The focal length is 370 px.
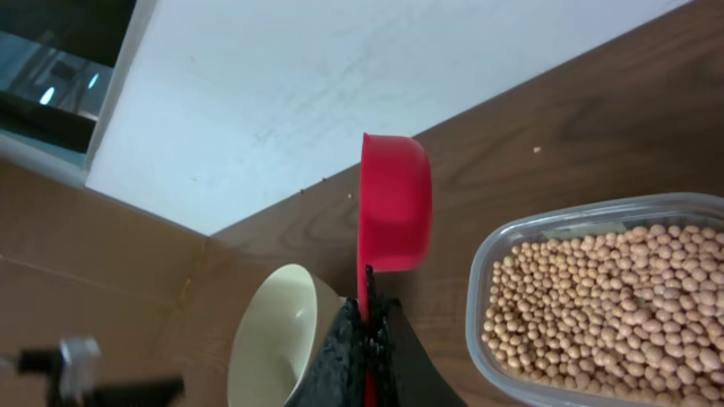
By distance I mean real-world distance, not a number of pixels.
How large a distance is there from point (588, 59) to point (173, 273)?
1082 mm

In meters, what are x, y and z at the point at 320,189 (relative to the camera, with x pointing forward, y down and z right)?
(0.690, -0.022, -0.071)

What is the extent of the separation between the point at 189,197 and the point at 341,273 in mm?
546

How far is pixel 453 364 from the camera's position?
0.330m

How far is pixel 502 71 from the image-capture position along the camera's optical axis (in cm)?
40.8

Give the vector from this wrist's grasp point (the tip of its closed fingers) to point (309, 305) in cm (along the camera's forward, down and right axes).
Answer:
(35.7, 9.4, -6.0)

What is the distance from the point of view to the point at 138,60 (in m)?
0.508

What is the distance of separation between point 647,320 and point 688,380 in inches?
1.15

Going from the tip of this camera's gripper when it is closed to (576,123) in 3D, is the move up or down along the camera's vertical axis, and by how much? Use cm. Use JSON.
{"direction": "up", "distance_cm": 10.8}

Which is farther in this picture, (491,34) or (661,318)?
(491,34)

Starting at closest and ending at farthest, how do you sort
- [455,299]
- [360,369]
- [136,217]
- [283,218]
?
1. [360,369]
2. [455,299]
3. [283,218]
4. [136,217]

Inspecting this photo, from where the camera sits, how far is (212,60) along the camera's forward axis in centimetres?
48.1

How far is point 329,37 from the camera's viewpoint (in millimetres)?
413

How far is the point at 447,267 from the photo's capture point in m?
0.384

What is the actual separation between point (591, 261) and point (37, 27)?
81.6 centimetres

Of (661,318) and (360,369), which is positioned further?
(661,318)

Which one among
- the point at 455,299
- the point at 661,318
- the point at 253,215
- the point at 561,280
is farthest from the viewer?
the point at 253,215

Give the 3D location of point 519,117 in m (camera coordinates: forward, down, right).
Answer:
(0.399, -0.092, 0.176)

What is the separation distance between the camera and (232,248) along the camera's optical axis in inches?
36.40

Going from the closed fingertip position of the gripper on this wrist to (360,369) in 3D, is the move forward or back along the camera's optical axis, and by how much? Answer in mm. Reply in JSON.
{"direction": "back", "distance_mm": 24}

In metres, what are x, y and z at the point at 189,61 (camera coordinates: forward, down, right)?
(0.489, -0.188, -0.227)

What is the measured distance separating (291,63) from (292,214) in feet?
1.142

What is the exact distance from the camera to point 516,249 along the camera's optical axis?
10.44 inches

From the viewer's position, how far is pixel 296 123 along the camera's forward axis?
56.0cm

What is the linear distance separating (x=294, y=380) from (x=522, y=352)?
297mm

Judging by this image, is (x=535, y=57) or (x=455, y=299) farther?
(x=535, y=57)

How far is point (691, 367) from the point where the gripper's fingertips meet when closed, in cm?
18.5
